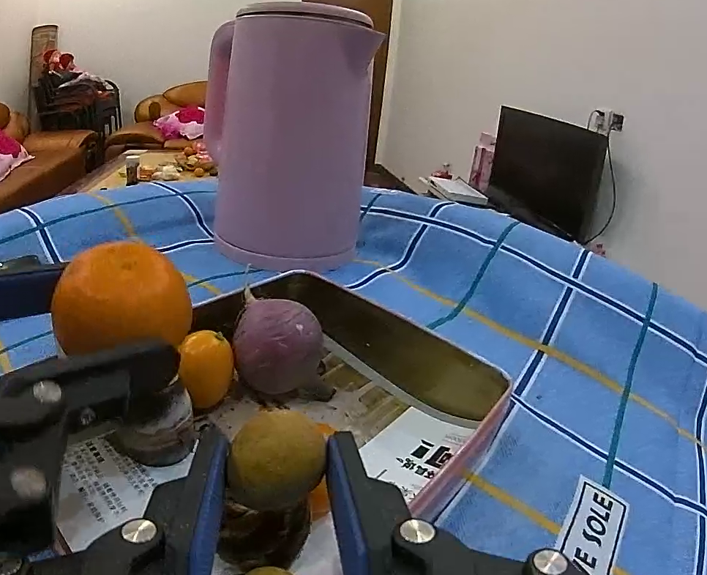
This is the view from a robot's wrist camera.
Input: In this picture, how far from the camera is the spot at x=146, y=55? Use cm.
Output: Maybe 354.2 cm.
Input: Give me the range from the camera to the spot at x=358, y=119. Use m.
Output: Somewhere near 0.366 m.
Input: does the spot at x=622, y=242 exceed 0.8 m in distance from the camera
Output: yes
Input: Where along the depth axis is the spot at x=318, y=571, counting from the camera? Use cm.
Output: Close to 14.6 cm.
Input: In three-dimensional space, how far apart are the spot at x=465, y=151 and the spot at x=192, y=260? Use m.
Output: ~2.739 m
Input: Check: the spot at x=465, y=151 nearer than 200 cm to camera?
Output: no
